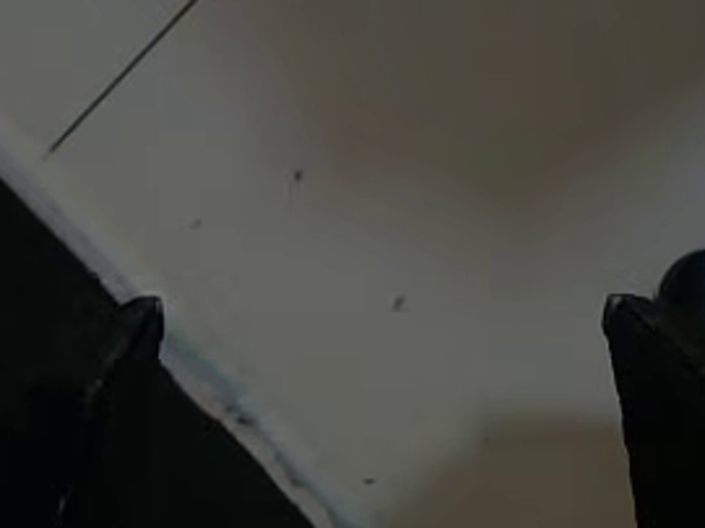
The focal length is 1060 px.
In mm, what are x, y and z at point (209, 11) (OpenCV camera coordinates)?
(-95, -168, 694)

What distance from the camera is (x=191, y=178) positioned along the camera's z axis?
2.298ft

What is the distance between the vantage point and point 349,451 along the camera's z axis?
690mm

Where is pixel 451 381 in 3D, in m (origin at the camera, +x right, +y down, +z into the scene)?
(0.063, 0.074, 0.679)

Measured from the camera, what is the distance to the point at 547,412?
671 mm

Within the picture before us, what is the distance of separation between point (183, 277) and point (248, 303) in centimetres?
4.7

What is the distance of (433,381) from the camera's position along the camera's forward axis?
0.681 metres

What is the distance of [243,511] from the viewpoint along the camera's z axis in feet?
2.272

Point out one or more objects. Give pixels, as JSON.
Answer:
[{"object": "floor tiles", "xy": [534, 3]}]

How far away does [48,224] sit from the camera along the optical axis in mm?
706

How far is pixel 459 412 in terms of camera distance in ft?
2.229

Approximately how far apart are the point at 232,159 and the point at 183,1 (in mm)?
111

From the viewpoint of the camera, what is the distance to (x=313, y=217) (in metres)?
0.688

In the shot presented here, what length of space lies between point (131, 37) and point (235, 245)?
0.514 feet

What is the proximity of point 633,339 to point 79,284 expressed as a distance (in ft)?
2.061
